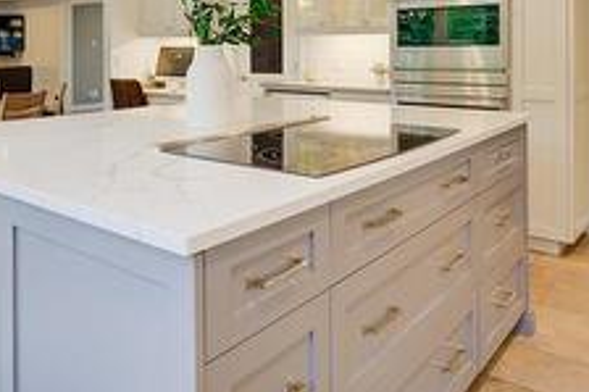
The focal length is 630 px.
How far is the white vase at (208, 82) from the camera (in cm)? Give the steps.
Endpoints: (213, 45), (211, 130)
True span ≈ 30.3 cm
Apparent span = √((213 − 211)² + (130 − 45)²) = 85 px
Depth = focal length × true span ÷ apparent span = 630 × 30.3 ÷ 85 = 224.6 cm
